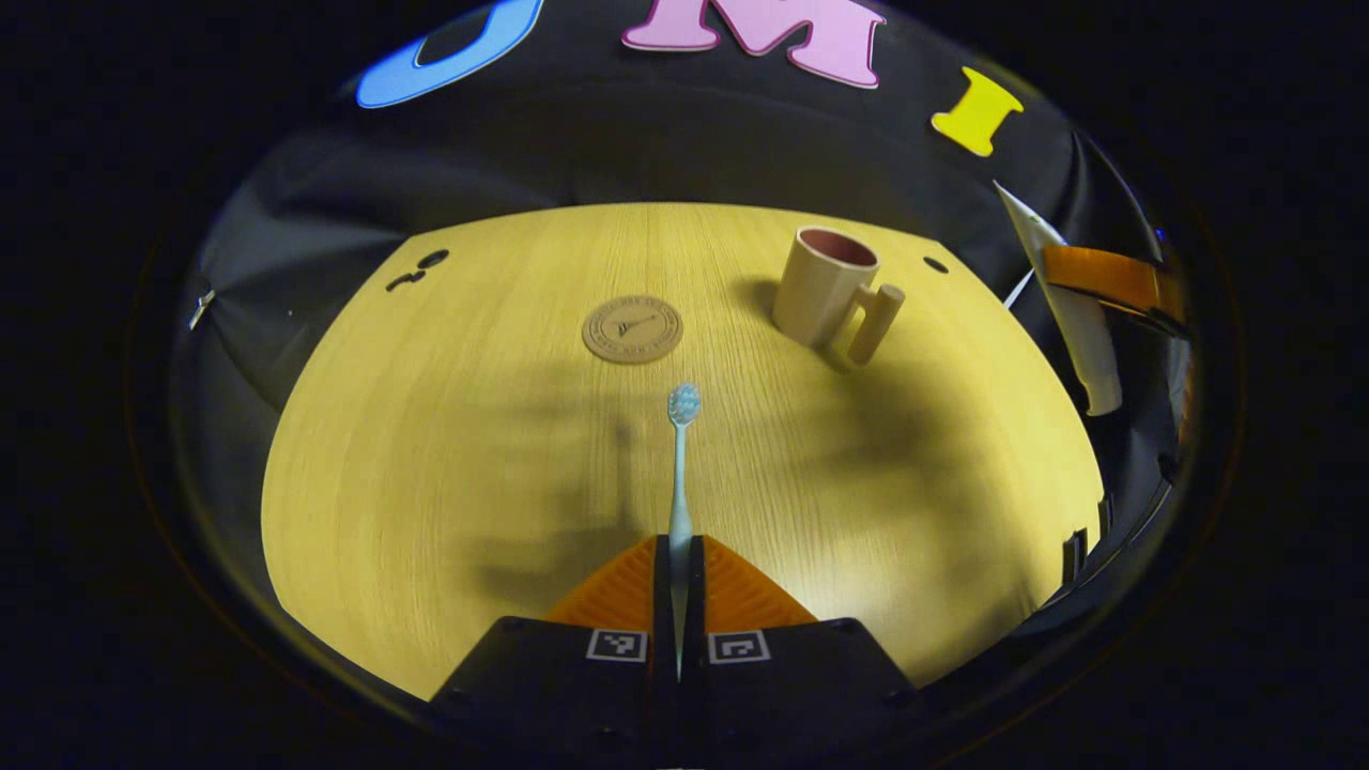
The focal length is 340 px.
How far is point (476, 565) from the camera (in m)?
0.168
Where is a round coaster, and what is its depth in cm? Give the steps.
Pixel: (634, 327)
Edges: (582, 332), (681, 325)
Span in pixels = sqrt((681 - 582)^2 + (332 - 325)^2) = 99 px
Real span: about 9.1 cm
Distance from the camera = focal length * real span / span in pixels = 340 * 9.1 / 99 = 31.3 cm
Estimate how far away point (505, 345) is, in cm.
28.2
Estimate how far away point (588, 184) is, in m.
0.428
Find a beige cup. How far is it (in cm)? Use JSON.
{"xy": [834, 263], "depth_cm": 22.6}
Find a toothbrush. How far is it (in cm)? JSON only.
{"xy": [681, 407], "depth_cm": 17.4}
